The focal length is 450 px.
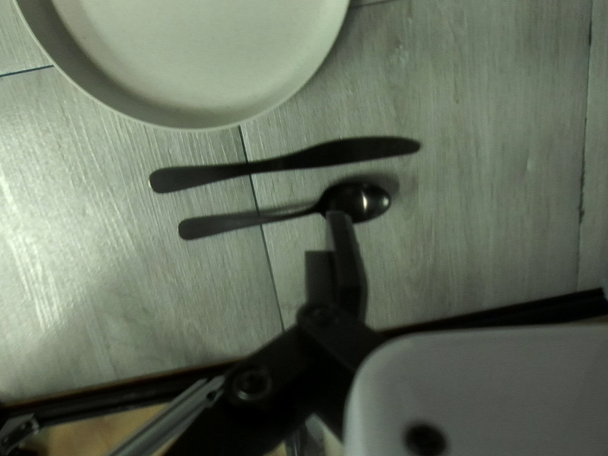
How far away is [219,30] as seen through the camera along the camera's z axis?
1.189 feet

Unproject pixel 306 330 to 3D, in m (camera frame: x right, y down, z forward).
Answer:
(0.000, 0.024, 0.105)

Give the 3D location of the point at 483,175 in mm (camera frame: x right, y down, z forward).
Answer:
(167, -49, 427)

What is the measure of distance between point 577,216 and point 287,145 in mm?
291

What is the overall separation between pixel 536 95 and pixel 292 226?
0.24 metres

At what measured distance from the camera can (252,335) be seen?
470mm

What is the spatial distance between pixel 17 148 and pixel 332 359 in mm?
393

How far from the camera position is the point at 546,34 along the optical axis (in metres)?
0.39

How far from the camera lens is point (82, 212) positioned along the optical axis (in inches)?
16.12

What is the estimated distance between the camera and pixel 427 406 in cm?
7.3

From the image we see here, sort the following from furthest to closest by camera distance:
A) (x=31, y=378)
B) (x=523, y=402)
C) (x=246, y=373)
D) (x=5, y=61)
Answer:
(x=31, y=378) → (x=5, y=61) → (x=246, y=373) → (x=523, y=402)

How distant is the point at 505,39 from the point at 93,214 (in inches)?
15.37

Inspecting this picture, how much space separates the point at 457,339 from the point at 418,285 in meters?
0.39

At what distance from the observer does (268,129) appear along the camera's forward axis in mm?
396

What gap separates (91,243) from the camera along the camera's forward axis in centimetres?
42.1

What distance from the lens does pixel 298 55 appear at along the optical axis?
372 mm

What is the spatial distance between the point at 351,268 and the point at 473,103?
1.101 feet

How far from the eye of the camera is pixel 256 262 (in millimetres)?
441

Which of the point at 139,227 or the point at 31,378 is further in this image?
the point at 31,378

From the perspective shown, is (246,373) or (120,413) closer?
(246,373)

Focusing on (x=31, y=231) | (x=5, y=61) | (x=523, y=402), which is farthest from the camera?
(x=31, y=231)

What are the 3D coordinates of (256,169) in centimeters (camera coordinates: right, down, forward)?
(-4.2, -5.3, 40.7)

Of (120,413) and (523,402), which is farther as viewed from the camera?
(120,413)
